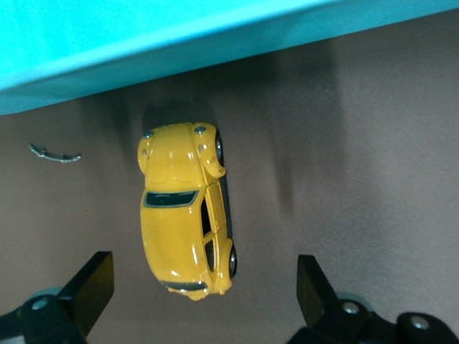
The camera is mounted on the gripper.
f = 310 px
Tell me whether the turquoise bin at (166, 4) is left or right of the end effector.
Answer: Left
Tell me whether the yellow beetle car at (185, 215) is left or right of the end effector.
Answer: Left
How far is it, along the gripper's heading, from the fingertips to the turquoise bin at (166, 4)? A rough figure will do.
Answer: ~1 in
